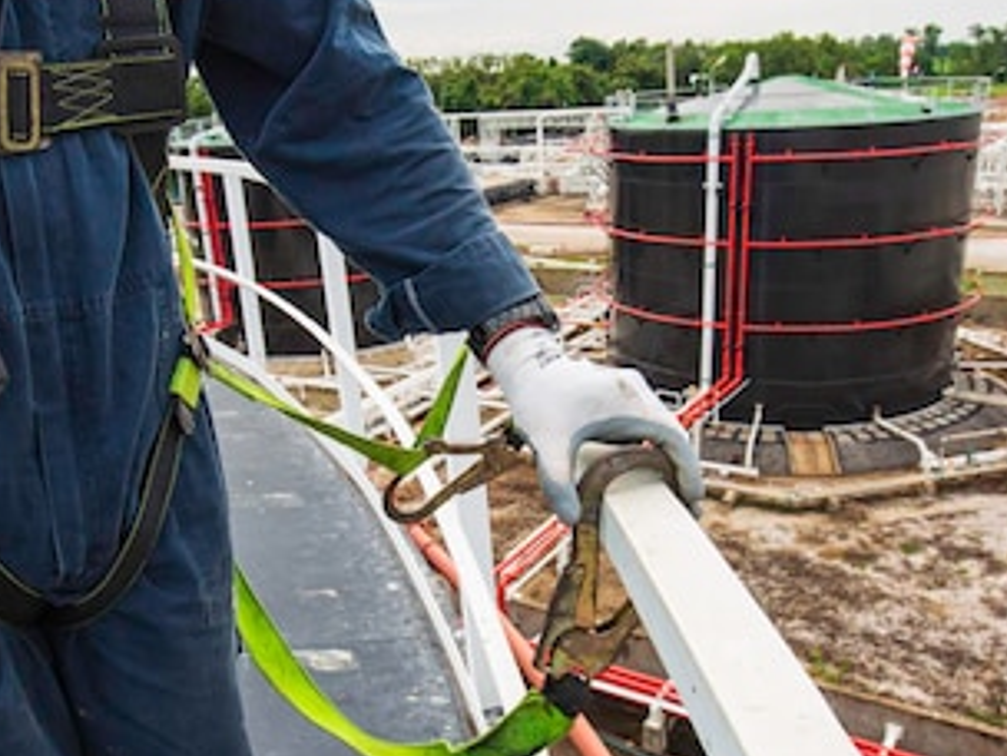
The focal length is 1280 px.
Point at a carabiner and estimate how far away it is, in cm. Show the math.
Position in the image: (578, 588)
Opposite edges: (561, 707), (624, 449)
Apparent size = √((624 - 561)² + (707 - 449)²) = 266 px
Real size ≈ 18.8 cm
Distance = focal length · real size / apparent size = 1280 · 18.8 / 266 = 90.5 cm
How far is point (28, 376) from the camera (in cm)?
88.5
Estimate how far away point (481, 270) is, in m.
0.998
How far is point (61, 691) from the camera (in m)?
0.982
